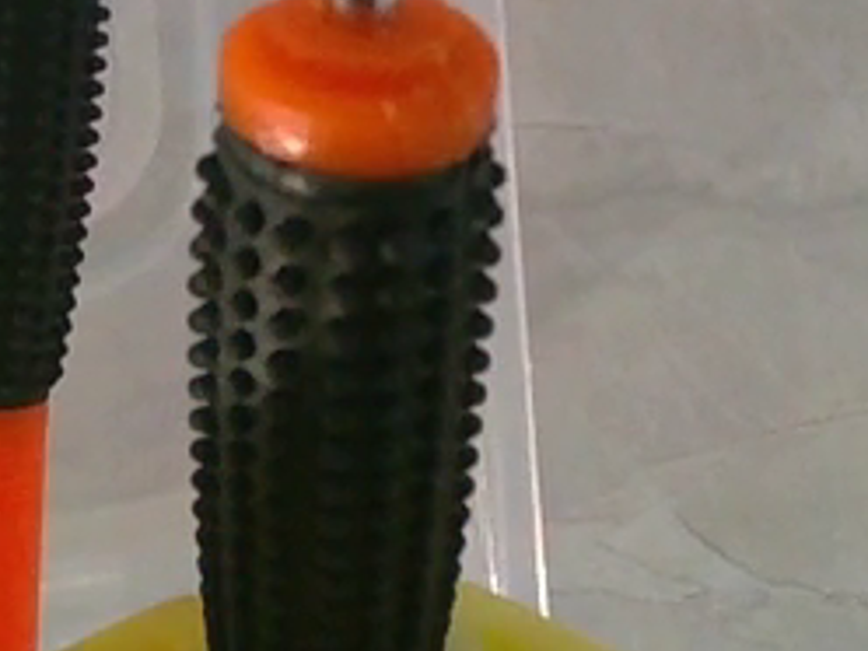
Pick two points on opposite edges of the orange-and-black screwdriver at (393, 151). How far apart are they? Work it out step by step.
Physical size: about 1.4 cm
Edges: (217, 138), (496, 160)
Size in pixels = sqrt((496 - 217)^2 + (160 - 138)^2) = 280 px
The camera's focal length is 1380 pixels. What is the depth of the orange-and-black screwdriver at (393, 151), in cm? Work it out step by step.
Depth = focal length * physical size / size in pixels = 1380 * 1.4 / 280 = 6.9 cm
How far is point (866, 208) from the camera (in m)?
0.264
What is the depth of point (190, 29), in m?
0.228
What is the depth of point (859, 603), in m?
0.282
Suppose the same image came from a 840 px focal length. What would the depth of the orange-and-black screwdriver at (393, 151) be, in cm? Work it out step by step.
Depth = focal length * physical size / size in pixels = 840 * 1.4 / 280 = 4.2 cm
